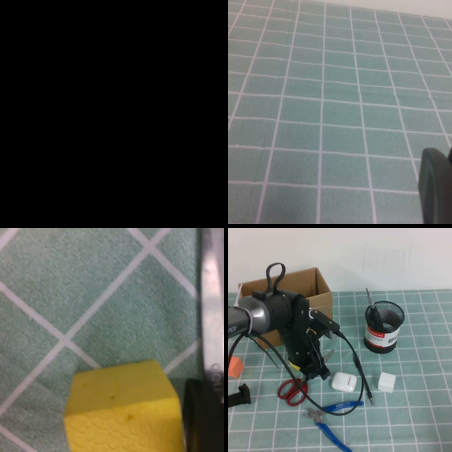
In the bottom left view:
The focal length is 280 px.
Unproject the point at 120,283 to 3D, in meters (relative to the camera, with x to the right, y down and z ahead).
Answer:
(0.003, -0.021, 0.106)

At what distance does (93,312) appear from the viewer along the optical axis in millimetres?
109

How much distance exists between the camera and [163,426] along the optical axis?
0.076 m

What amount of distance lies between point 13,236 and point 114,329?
0.049 meters

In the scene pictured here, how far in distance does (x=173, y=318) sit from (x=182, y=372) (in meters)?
0.022

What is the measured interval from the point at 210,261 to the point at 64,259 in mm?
53

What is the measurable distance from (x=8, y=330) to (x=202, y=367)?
3.02 inches

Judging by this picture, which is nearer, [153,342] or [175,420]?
[175,420]

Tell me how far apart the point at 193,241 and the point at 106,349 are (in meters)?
0.051

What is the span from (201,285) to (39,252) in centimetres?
6.0

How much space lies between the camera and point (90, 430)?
0.251ft

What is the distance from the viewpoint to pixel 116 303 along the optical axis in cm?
10.8

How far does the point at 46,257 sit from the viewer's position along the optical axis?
0.105 meters

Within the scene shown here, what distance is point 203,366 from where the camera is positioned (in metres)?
0.105

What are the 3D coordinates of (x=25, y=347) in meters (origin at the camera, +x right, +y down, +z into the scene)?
(-0.034, 0.003, 0.113)

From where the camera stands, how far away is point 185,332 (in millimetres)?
106

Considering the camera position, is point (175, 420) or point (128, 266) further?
point (128, 266)

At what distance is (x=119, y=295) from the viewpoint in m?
0.107

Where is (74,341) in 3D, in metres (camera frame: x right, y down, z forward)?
(-0.015, 0.001, 0.112)

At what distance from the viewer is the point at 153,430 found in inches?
3.01

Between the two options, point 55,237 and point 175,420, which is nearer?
point 175,420
